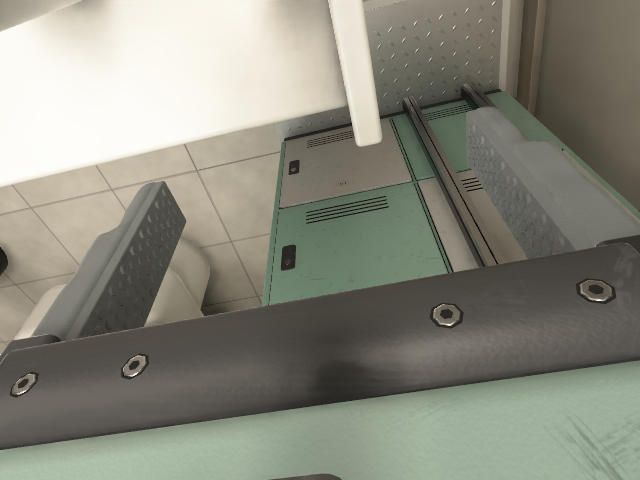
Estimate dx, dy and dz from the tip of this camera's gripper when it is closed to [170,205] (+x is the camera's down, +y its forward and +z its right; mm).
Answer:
(13, 2, -54)

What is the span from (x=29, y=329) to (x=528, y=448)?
138.7cm

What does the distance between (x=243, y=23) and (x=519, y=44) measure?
3.536ft

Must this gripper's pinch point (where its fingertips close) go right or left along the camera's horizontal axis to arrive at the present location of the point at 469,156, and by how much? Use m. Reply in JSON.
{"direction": "right", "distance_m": 0.056}

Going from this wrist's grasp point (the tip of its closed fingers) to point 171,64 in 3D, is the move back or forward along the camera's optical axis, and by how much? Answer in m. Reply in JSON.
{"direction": "forward", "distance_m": 0.101}

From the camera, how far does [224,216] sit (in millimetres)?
1396

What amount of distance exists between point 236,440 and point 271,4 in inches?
9.57

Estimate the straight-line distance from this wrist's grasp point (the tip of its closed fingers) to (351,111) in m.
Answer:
0.077

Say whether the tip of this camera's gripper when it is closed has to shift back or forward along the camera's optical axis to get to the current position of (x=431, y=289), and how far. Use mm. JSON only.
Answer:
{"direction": "back", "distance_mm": 87}

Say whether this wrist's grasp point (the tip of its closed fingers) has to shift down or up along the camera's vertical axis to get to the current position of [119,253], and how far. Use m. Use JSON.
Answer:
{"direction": "down", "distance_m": 0.030}

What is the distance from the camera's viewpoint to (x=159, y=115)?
0.893 ft

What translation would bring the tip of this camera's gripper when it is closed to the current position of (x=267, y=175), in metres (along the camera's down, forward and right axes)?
(-0.182, 1.147, -0.167)

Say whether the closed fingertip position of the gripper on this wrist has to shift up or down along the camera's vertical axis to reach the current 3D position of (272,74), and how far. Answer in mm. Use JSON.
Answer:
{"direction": "up", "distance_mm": 80}

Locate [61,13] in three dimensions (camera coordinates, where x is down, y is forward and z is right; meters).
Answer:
(-0.131, 0.233, -0.150)

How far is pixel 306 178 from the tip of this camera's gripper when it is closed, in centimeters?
69.8

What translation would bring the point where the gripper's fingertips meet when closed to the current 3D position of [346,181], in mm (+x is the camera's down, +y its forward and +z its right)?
(-90, 644, 55)

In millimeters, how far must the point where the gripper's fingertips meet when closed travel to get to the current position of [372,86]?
80

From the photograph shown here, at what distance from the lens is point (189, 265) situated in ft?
4.566

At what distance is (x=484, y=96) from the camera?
2.857ft

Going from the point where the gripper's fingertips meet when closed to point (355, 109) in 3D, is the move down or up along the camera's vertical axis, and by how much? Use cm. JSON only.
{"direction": "up", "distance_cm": 4.2}
